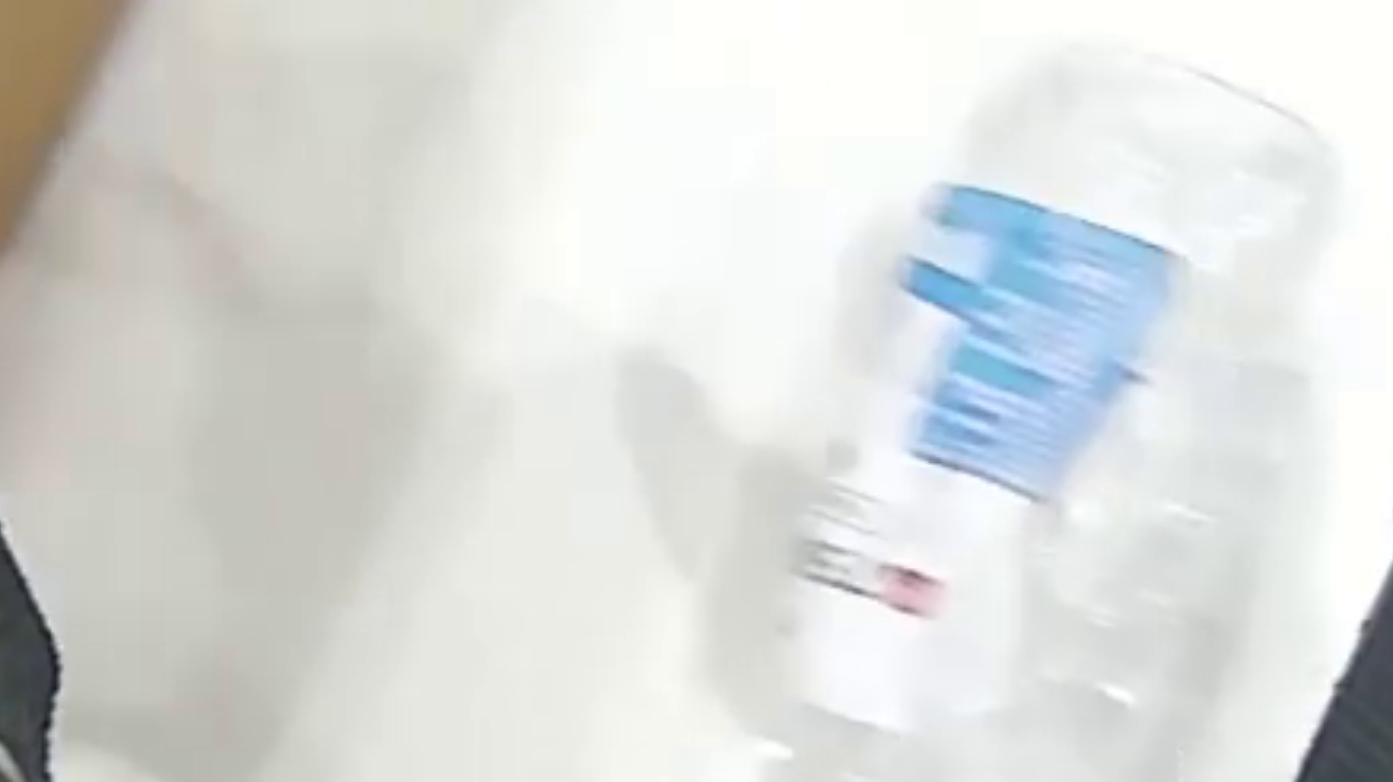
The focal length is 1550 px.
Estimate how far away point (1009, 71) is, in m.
0.30
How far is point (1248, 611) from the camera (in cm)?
27.8
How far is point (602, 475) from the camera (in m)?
0.30
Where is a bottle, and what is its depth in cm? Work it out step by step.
Pixel: (1073, 395)
Endpoints: (800, 541), (1226, 662)
Size in the image = sqrt((1226 - 800)^2 + (662 - 541)^2) = 443 px
True size ≈ 7.4 cm
Depth = focal length * true size / size in the image = 1550 * 7.4 / 443 = 25.9 cm
